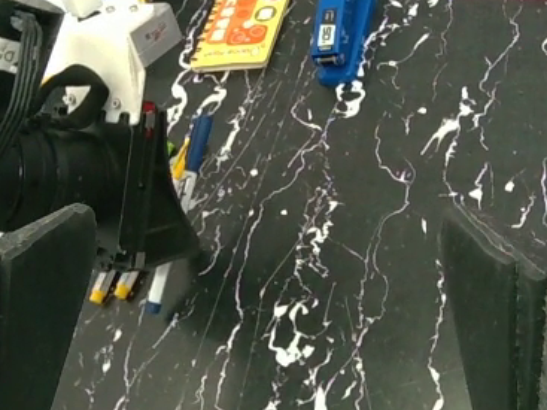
Query: Quick one: depth of point column 49, row 106, in m?
Result: 0.336m
Query: How far does the camera sit from point column 365, row 366, in m?
Result: 0.348m
Query: How far do you reckon point column 409, row 202 is from point column 413, row 61, in m?
Result: 0.127m
Query: Tell me the distance from the viewpoint to point column 313, row 251. In m, please.
Result: 0.400m
Query: How far from point column 483, row 124 is point column 365, row 366, in m?
Result: 0.181m
Query: What's the camera depth reading for point column 483, row 124, in m?
Result: 0.396m
Query: Depth check: is point column 198, row 409 in front of point column 413, row 61 from the camera's point of view?
Result: yes
Query: Where along the depth axis is point column 409, row 202, counting from the camera, in m?
Result: 0.390m
